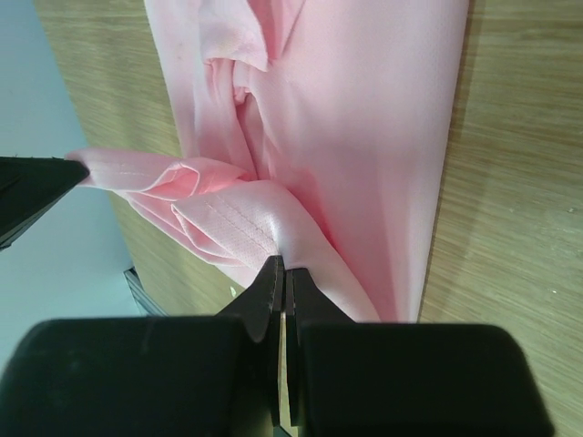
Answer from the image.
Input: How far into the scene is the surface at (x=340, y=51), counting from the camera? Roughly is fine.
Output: 16cm
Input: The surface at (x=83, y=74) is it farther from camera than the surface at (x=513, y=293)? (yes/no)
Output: yes
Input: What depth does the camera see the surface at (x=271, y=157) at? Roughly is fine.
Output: 21cm
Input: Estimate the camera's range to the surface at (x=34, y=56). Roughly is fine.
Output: 52cm
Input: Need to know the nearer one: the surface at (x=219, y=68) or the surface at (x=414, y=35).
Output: the surface at (x=414, y=35)
